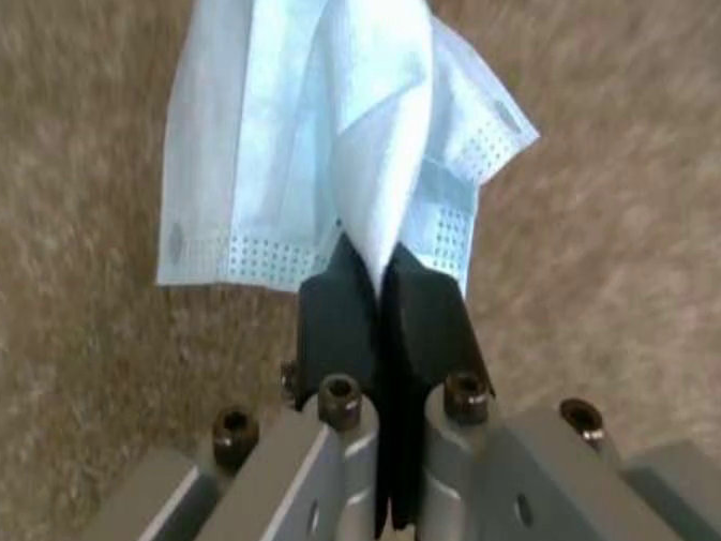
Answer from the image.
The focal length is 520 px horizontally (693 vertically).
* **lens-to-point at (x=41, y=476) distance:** 13.6 cm
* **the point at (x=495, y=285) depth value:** 16.5 cm
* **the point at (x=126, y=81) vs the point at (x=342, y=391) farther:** the point at (x=126, y=81)
